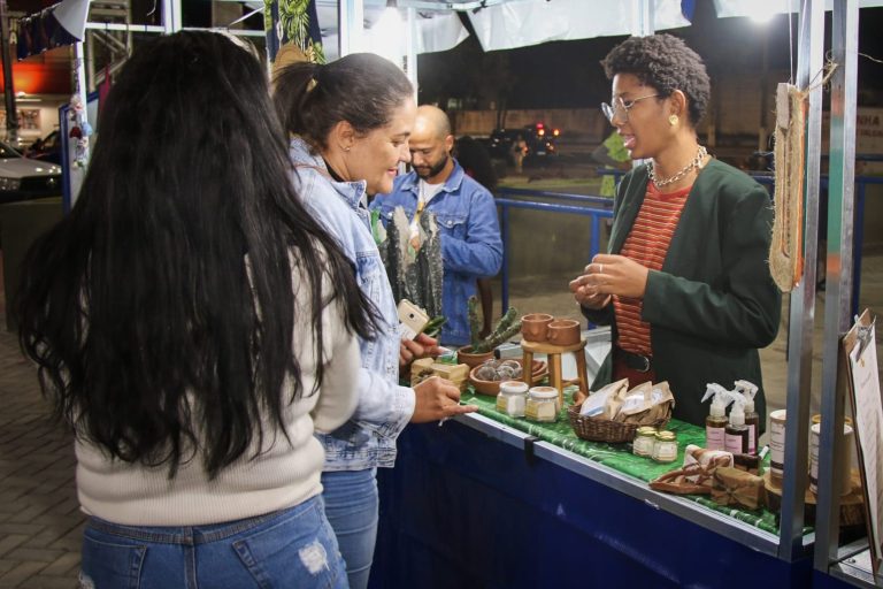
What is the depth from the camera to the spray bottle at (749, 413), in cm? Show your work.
Edge pixels: (746, 380), (749, 454)
Physical size across the view ≈ 17.8 cm
Size in pixels = √((749 - 746)² + (454 - 380)²) = 74 px
Focal length ≈ 920 px
Distance from the camera = focal length · physical size / size in pixels = 920 · 17.8 / 74 = 221.3 cm
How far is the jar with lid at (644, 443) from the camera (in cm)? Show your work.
Edge pixels: (644, 425), (644, 457)
Physical size across the view ≈ 7.9 cm
Size in pixels = 457 - 425 = 32 px
Distance from the camera = focal length · physical size / size in pixels = 920 · 7.9 / 32 = 227.1 cm
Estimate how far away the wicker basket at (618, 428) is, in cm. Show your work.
Edge pixels: (567, 409), (667, 423)
Physical size across the view ≈ 26.1 cm
Size in pixels = √((667 - 567)² + (423 - 409)²) = 101 px
Distance from the camera = focal length · physical size / size in pixels = 920 · 26.1 / 101 = 237.7 cm
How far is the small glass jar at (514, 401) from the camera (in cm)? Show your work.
Edge pixels: (513, 380), (513, 417)
Physical size across the view ≈ 10.9 cm
Size in pixels = 417 - 380 = 37 px
Distance from the camera = focal length · physical size / size in pixels = 920 · 10.9 / 37 = 271.0 cm
